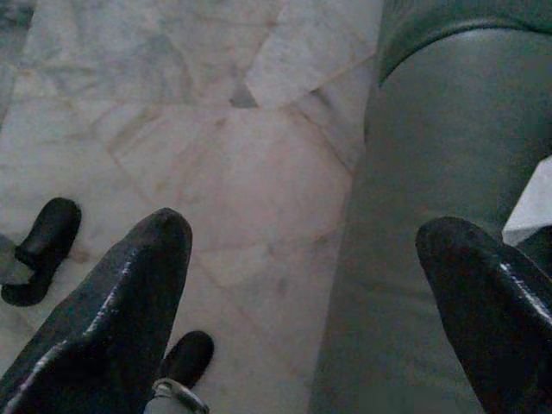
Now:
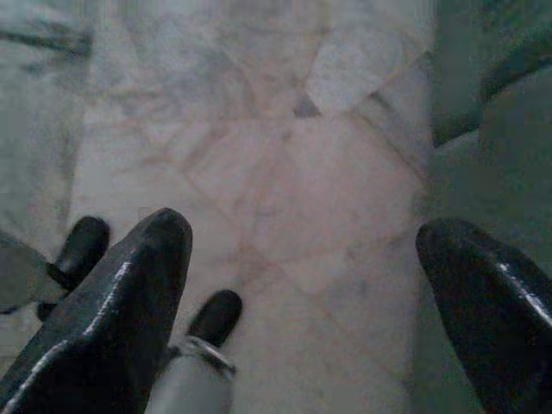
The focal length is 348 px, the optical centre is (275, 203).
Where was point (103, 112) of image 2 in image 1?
[35, 83]
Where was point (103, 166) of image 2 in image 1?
[28, 137]
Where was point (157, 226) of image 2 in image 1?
on the gripper
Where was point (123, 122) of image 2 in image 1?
[55, 95]
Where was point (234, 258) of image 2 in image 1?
hidden
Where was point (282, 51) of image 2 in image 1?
[226, 40]
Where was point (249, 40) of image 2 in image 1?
[193, 27]
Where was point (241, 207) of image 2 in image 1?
[163, 191]
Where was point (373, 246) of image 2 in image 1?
[296, 244]
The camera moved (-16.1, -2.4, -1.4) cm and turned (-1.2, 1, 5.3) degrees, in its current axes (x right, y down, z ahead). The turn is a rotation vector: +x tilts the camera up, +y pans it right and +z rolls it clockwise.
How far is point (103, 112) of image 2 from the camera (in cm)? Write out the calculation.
Same point in image 1: (35, 83)
Lens distortion: small
Corrected for the turn = (35, 83) rotated by (1.2, -1, -5.3) degrees = (14, 97)
Parallax in x = 14 - 103 = -89 px
Pixels from centre = 14 - 275 = -261 px
Depth = (focal length * move right - pixels from centre * move ahead) / parallax = (348 * (-16.1) - (-261) * (-1.4)) / (-89) = (-5602.8 - 365.4) / (-89) = -5968.2 / (-89) = 67.1 cm
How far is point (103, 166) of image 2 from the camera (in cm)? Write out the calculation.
Same point in image 1: (28, 137)
Lens distortion: small
Corrected for the turn = (28, 137) rotated by (1.2, -1, -5.3) degrees = (12, 152)
Parallax in x = 12 - 103 = -91 px
Pixels from centre = 12 - 275 = -263 px
Depth = (focal length * move right - pixels from centre * move ahead) / parallax = (348 * (-16.1) - (-263) * (-1.4)) / (-91) = (-5602.8 - 368.2) / (-91) = -5971 / (-91) = 65.6 cm
